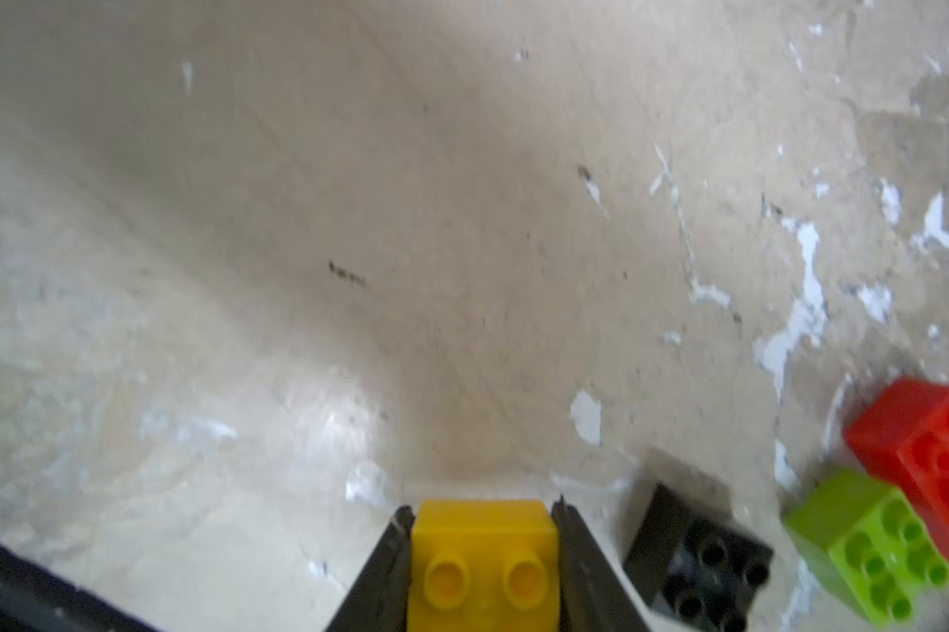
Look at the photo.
Knock the lime green brick @ (x=857, y=530) into the yellow brick @ (x=484, y=591): which way does the yellow brick @ (x=484, y=591) go on camera, left or right?
left
To get the yellow brick @ (x=484, y=591) sliding toward the lime green brick @ (x=857, y=530), which side of it do I hit, left or right, camera view?
left
